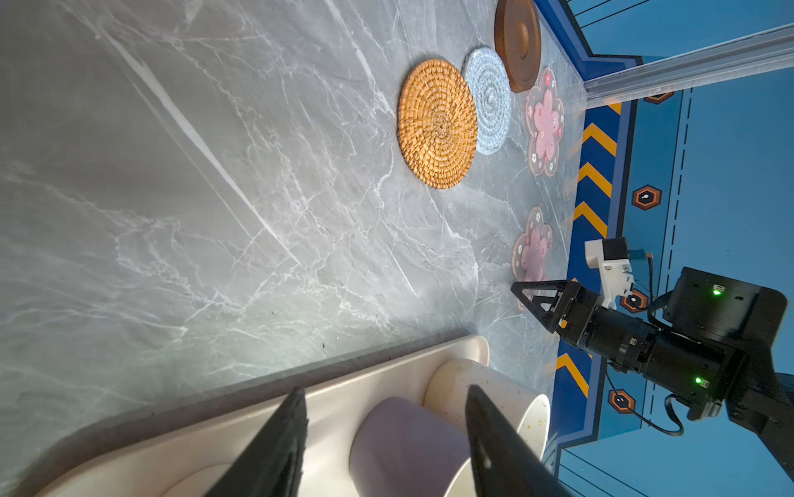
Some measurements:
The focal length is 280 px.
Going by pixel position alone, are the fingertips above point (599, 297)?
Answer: No
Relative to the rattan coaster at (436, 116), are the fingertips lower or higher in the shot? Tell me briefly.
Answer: The fingertips are lower in the shot.
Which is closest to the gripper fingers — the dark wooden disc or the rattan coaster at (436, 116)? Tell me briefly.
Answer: Nearer: the rattan coaster
